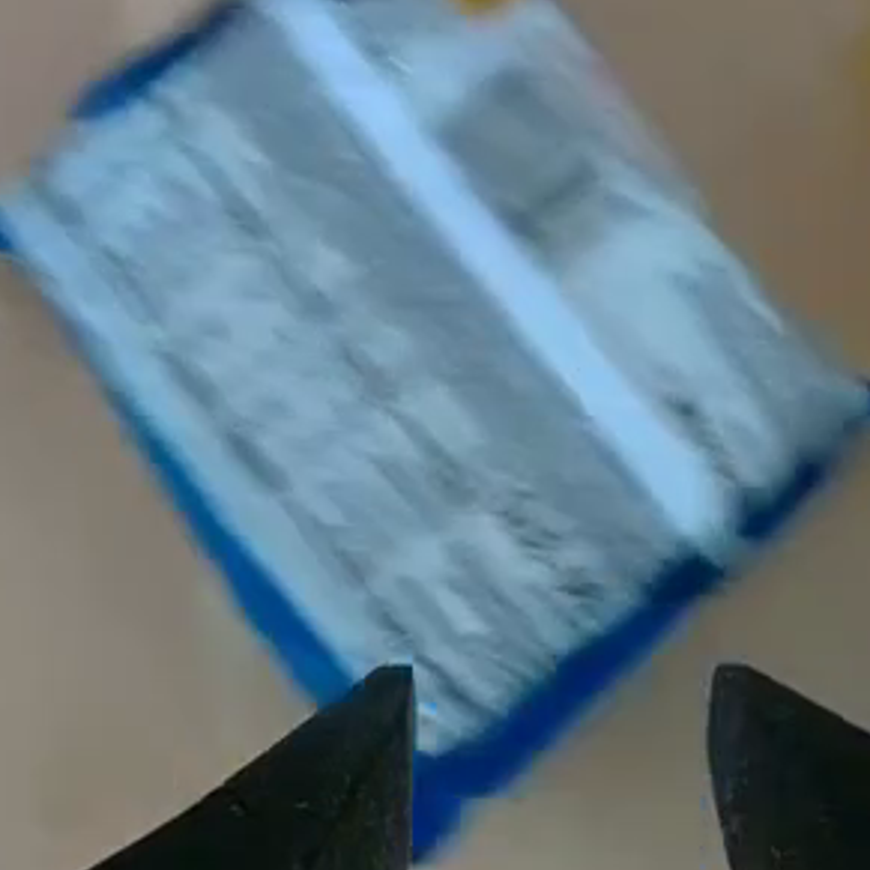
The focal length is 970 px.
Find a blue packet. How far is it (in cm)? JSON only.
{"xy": [476, 402], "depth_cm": 14.8}
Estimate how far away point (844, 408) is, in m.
0.155
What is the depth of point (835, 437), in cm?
15.6
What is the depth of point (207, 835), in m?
0.067
